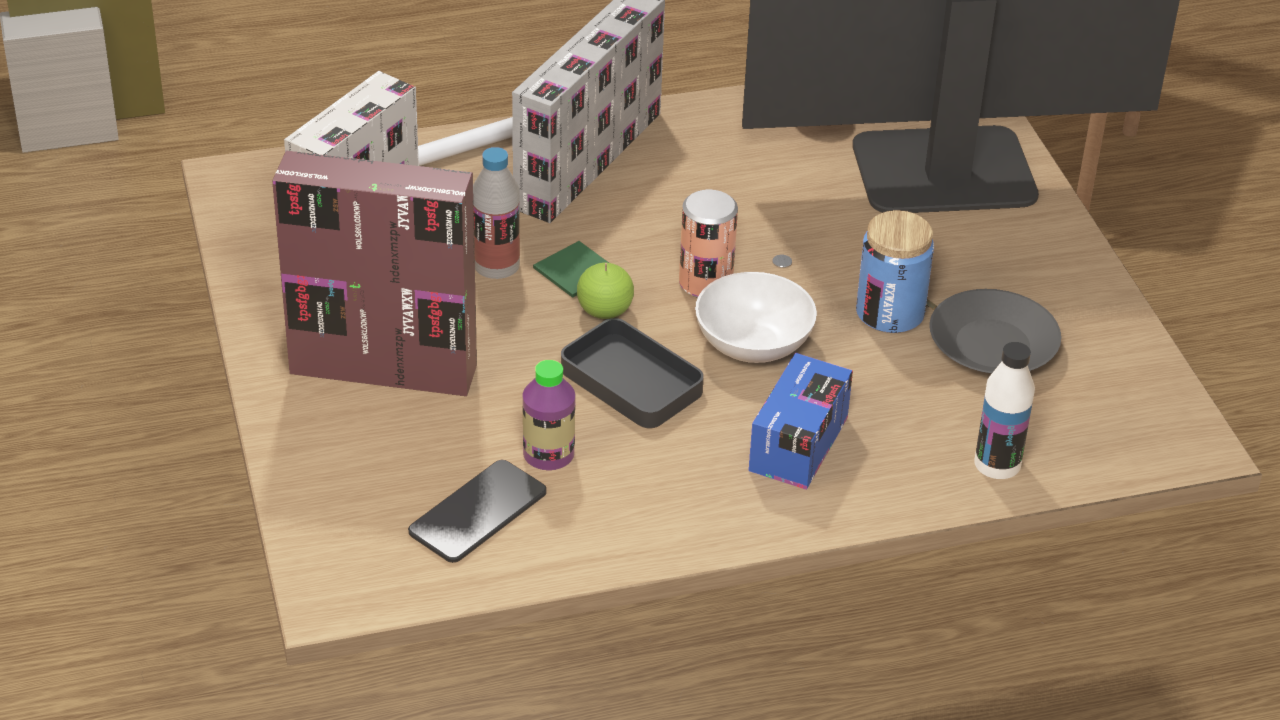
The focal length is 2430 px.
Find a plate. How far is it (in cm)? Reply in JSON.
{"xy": [992, 325], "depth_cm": 291.8}
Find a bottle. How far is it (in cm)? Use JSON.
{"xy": [496, 217], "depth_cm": 290.3}
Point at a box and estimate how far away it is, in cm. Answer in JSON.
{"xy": [587, 105], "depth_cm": 302.3}
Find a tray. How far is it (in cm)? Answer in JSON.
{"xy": [632, 373], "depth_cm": 283.7}
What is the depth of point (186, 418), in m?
4.077
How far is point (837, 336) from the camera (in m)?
2.902
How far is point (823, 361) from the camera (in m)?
2.754
